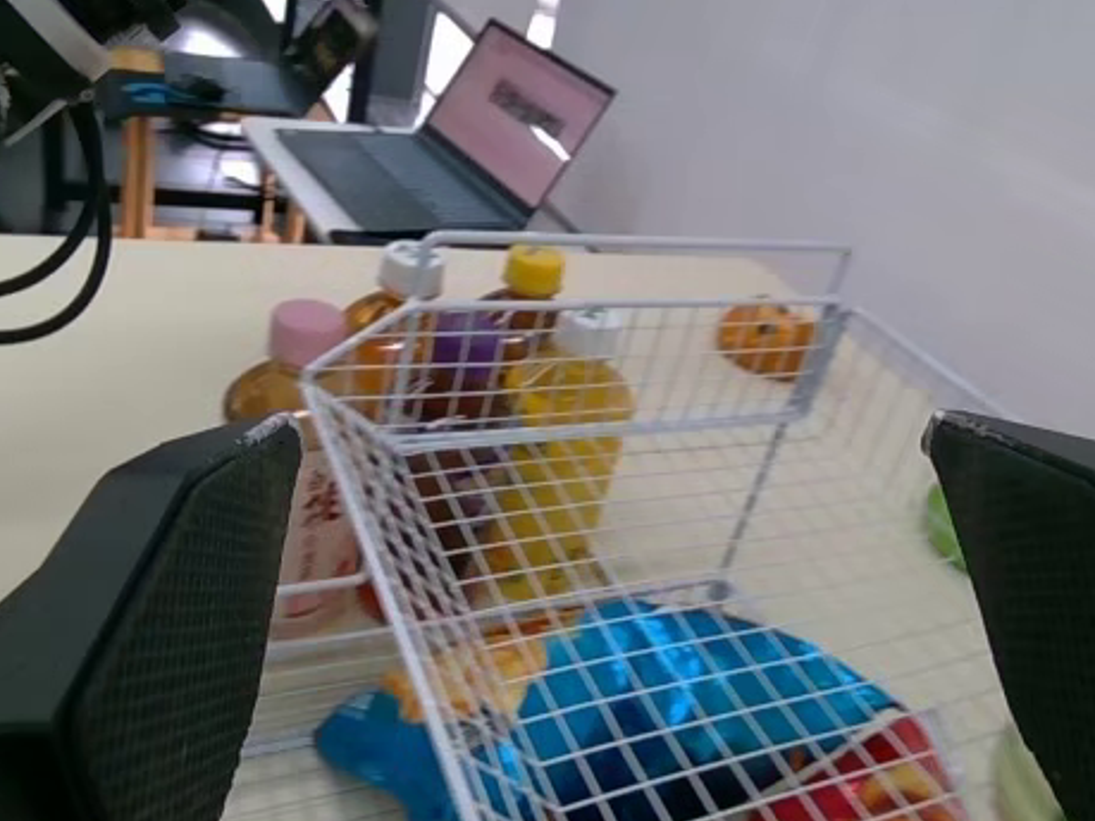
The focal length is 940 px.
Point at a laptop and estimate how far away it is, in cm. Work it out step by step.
Pixel: (516, 110)
Endpoints: (341, 209), (596, 78)
Size in pixels = √((596 - 341)² + (209 - 78)²) = 287 px
Real size ≈ 34.5 cm
Depth = focal length × real size / size in pixels = 940 × 34.5 / 287 = 113.0 cm
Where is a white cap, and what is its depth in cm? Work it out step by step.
Pixel: (585, 332)
Endpoints: (554, 334), (621, 334)
Size in pixels = 621 - 554 = 67 px
Real size ≈ 3.0 cm
Depth = focal length × real size / size in pixels = 940 × 3.0 / 67 = 42.1 cm
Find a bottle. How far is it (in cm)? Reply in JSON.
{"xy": [320, 552], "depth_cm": 39.6}
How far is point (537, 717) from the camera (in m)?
0.29
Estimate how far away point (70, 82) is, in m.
0.29
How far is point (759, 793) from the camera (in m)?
0.32
